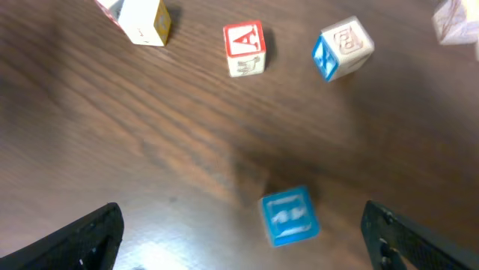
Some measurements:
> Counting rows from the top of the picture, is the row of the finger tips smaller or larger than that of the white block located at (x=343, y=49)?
Larger.
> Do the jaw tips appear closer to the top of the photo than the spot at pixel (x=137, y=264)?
Yes.
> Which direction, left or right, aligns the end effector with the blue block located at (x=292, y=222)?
Right.
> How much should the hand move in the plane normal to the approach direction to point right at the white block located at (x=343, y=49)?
Right: 7.7 centimeters, then up: 5.4 centimeters.
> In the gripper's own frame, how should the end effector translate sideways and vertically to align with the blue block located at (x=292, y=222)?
Right: 3.4 centimeters, then down: 4.2 centimeters.
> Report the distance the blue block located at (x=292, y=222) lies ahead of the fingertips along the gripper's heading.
4.4 centimeters.
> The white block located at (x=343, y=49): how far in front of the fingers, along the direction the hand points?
11.6 centimeters.
